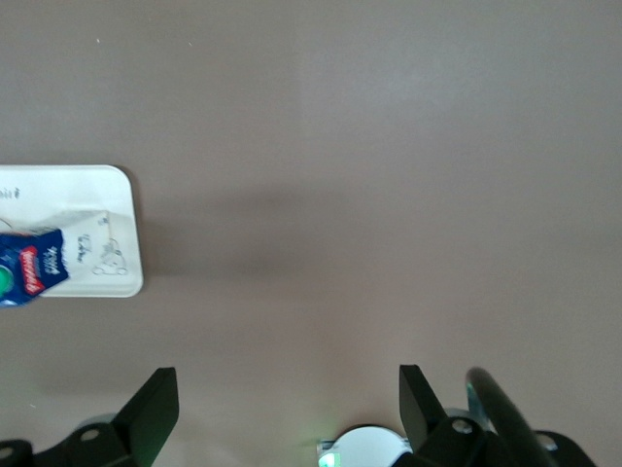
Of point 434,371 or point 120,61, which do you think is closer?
point 120,61

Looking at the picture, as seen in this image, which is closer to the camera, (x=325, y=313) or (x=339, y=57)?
(x=339, y=57)

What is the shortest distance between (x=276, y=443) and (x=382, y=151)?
57.2 centimetres

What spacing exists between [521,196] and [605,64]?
8.06 inches

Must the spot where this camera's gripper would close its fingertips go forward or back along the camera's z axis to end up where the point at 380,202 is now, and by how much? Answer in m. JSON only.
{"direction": "forward", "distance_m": 0.421}

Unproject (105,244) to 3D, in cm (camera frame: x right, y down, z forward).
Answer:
(-34.3, 1.6, 61.8)

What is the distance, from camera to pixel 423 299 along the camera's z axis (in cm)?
62.3

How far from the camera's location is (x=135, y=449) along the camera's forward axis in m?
0.114

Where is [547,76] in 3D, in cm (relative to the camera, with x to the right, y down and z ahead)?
(33.1, -22.4, 52.6)

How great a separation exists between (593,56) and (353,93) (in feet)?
1.096

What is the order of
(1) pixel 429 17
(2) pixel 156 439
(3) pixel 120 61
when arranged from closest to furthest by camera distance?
(2) pixel 156 439
(1) pixel 429 17
(3) pixel 120 61

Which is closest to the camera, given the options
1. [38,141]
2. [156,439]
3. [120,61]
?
[156,439]

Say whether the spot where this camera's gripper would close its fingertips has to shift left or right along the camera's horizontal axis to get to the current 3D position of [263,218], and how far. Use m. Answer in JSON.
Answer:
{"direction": "left", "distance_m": 0.068}

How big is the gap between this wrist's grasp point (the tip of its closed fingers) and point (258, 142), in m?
0.457

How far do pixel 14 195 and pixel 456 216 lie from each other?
0.708 meters

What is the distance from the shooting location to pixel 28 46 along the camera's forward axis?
0.548 meters

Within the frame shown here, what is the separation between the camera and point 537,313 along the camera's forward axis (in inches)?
24.44

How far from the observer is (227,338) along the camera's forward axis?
25.95 inches

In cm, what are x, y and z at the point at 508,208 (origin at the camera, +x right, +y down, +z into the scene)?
(30.2, -4.1, 57.8)

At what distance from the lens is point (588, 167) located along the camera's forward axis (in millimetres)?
556

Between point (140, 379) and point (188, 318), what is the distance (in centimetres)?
16.5

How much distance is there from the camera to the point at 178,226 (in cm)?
60.9

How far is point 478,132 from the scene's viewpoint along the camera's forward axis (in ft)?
1.806

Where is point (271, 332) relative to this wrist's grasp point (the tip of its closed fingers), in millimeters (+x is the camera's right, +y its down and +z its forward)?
(-61, 109, 488)

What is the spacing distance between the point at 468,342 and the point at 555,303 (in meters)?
0.153

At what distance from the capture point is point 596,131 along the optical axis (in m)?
0.542

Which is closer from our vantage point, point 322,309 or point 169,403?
point 169,403
